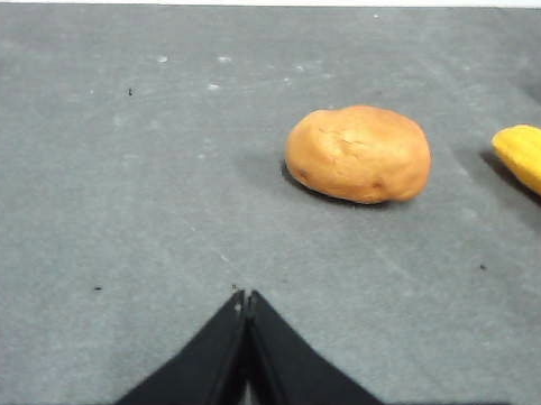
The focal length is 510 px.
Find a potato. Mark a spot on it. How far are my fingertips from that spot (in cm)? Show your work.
Where the fingertips would meet: at (246, 307), depth: about 13.3 cm
Potato: at (364, 154), depth: about 30.7 cm
Forward = object depth - fingertip depth = 30.7 - 13.3 = 17.4 cm
Right of the fingertips: about 7.1 cm
Down from the fingertips: about -5.7 cm
Straight-line distance = sqrt(forward^2 + right^2 + down^2) = sqrt(17.4^2 + 7.1^2 + (-5.7)^2) = 19.6 cm
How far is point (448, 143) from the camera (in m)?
0.41
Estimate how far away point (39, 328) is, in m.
0.24
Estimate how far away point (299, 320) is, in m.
0.26
